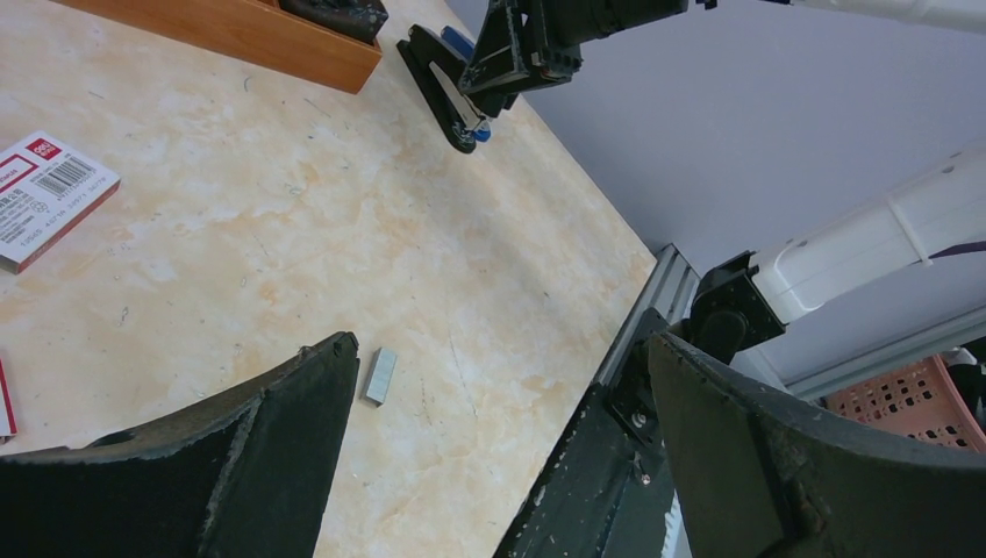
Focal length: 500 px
Determine the left-right offset of the small white-and-red box @ <56, 185> from the fingertips.
A) left 0.215 m B) right 0.215 m
A
Find the depth of the small white-and-red box @ <56, 185>.
A) 0.239 m B) 0.128 m
A
